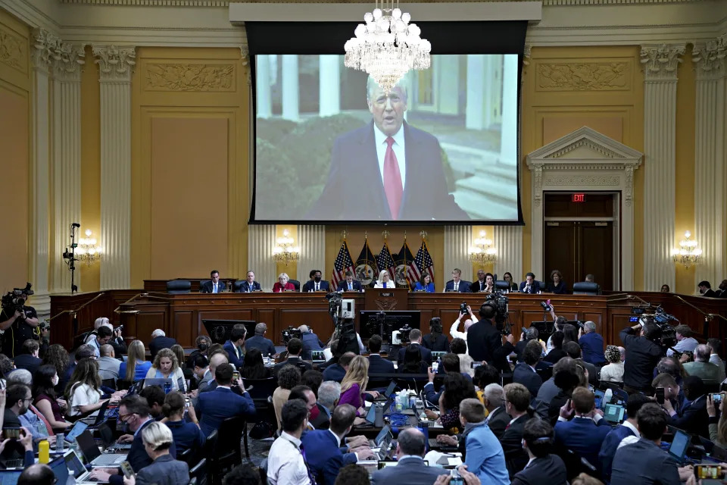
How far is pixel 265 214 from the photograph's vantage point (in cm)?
1791

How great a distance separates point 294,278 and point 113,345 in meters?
8.01

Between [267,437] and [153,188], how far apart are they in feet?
38.2

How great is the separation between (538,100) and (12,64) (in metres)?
11.4

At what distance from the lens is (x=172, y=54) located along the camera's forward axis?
18016 mm

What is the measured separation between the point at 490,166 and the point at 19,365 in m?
12.1

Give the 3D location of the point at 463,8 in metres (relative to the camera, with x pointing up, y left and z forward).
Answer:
(5.31, -2.26, 17.67)

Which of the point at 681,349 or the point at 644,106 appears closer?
the point at 681,349

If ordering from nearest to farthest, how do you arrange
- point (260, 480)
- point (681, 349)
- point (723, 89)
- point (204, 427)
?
1. point (260, 480)
2. point (204, 427)
3. point (681, 349)
4. point (723, 89)

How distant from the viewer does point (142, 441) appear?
4945mm

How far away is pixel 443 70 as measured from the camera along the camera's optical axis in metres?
17.9

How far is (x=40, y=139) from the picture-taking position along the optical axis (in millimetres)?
16609

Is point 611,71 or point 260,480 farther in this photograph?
point 611,71

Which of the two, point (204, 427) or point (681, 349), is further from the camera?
point (681, 349)

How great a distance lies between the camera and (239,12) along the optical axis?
58.1ft

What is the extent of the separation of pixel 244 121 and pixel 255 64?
4.41 ft

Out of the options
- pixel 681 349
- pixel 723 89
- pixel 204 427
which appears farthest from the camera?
pixel 723 89

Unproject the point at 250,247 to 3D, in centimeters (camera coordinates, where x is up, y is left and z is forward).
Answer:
(-11, 263, 1803)

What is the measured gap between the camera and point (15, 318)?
10320mm

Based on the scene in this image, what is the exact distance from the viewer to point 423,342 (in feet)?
34.0

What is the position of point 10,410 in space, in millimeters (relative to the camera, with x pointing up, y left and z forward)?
(-1227, 2578, 5688)

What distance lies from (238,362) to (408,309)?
6.33 metres

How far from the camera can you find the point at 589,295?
1476cm
